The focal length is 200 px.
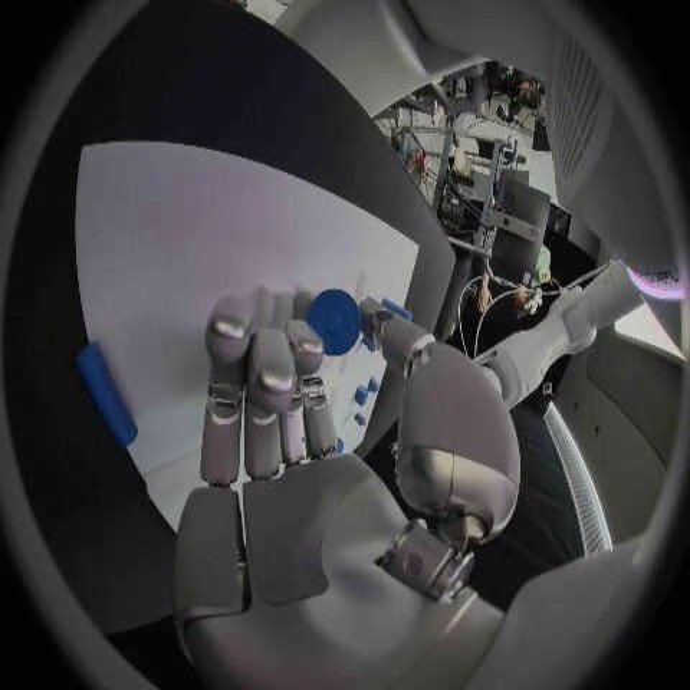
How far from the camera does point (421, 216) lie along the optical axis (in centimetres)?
28.1

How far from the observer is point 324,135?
11.5 centimetres

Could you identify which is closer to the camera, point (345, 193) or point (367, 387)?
point (345, 193)

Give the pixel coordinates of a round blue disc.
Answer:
(332, 318)

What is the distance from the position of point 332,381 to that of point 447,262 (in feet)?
1.580

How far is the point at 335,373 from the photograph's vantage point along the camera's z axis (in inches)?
9.45

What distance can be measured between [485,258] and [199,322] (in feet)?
4.380

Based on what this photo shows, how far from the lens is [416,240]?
0.291 meters

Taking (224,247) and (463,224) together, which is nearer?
(224,247)

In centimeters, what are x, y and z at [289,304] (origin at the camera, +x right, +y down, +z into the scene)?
(-3.8, -2.4, 14.1)

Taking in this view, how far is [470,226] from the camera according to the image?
1079 millimetres

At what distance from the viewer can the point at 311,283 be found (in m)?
0.161

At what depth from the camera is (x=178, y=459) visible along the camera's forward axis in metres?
0.112

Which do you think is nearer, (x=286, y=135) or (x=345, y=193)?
(x=286, y=135)

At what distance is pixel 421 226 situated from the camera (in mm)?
292

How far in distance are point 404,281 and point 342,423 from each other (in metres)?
0.217

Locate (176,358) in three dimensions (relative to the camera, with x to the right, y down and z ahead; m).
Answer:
(-0.104, 0.007, 0.096)

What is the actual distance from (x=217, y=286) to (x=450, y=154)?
147.7 cm
